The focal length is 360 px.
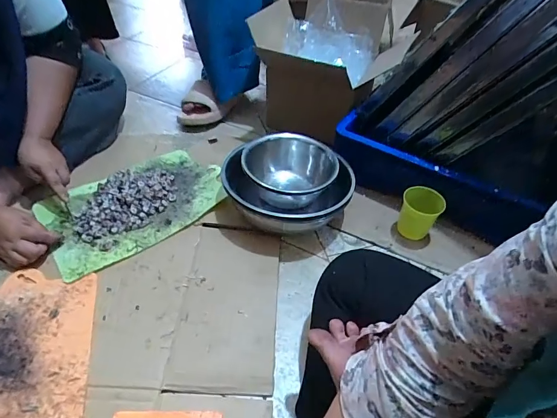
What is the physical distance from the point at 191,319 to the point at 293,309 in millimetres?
171

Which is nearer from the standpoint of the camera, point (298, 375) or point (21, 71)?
point (298, 375)

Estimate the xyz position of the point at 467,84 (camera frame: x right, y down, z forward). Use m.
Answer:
(0.329, -0.217, 0.635)

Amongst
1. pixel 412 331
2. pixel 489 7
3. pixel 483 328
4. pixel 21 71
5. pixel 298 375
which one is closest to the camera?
pixel 483 328

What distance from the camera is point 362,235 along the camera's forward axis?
2.439ft

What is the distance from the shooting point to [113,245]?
692 millimetres

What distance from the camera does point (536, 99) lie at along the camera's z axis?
0.585 metres

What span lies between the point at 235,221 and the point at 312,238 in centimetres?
16.1

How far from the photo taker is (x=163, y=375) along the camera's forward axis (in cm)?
53.6

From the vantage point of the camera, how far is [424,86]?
68.5cm

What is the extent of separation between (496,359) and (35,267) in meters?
0.706

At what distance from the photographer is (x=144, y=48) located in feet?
4.953

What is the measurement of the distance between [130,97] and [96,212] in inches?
20.65

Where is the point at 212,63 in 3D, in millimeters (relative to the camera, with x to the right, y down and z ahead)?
(-182, -402, 1006)

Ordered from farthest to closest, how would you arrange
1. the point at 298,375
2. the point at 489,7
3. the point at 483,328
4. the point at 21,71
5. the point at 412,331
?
the point at 21,71 → the point at 489,7 → the point at 298,375 → the point at 412,331 → the point at 483,328

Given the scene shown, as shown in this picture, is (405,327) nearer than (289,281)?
Yes

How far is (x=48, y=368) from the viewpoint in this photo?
1.741 feet

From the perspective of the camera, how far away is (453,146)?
27.74 inches

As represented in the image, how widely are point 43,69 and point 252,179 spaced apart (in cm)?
48.9

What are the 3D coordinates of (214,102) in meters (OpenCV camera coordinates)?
(-0.174, -0.287, 0.987)

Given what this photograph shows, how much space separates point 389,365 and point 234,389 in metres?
0.271

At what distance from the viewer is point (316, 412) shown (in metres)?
0.560
